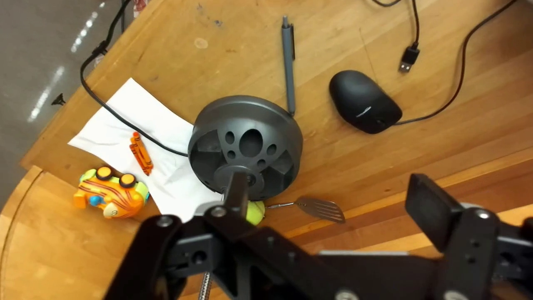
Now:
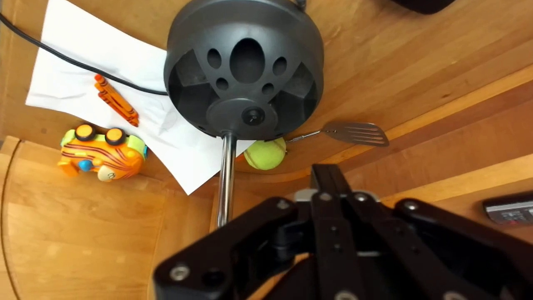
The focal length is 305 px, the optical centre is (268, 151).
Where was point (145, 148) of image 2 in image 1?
[148, 194]
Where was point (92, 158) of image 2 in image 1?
[104, 195]
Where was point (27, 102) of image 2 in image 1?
[70, 142]
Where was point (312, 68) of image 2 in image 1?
[292, 154]
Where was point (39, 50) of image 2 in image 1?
[101, 108]
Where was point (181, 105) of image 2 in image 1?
[195, 164]
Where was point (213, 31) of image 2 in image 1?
[232, 120]
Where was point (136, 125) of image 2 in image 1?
[148, 174]
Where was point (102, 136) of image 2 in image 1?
[117, 179]
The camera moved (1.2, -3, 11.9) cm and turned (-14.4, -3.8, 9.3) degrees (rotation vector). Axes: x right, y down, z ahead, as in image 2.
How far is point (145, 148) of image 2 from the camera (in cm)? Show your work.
In image 1: (148, 194)
Lens distortion: small
Corrected for the turn = (148, 194) rotated by (14.4, 3.8, -9.3) degrees = (174, 134)
Shift in x = 174 - 145 = 29 px
Pixels from centre = 174 - 268 = -94 px
Depth = (focal length * move right - pixels from centre * move ahead) / shift = (305 * 1.2 - (-94) * 11.9) / 29 = (366 - (-1118.6)) / 29 = 1484.6 / 29 = 51.2 cm
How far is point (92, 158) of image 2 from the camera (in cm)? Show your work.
In image 1: (104, 195)
Lens distortion: small
Corrected for the turn = (104, 195) rotated by (14.4, 3.8, -9.3) degrees = (134, 141)
Shift in x = 134 - 92 = 42 px
Pixels from centre = 134 - 268 = -134 px
Depth = (focal length * move right - pixels from centre * move ahead) / shift = (305 * 1.2 - (-134) * 11.9) / 42 = (366 - (-1594.6)) / 42 = 1960.6 / 42 = 46.7 cm
